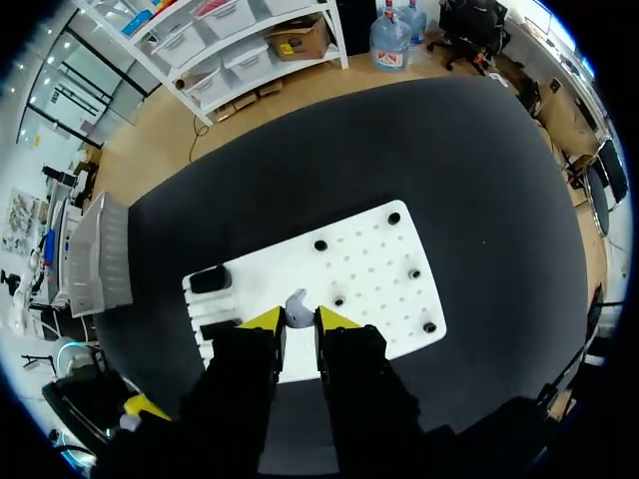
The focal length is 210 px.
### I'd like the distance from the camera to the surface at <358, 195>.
8.9 inches

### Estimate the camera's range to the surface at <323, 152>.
9.7 inches

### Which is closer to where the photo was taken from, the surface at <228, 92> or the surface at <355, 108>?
the surface at <355, 108>

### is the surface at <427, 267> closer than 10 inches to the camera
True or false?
true

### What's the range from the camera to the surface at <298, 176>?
9.8 inches

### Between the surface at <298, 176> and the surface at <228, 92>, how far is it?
56.2 inches

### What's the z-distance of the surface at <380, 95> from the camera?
9.6 inches

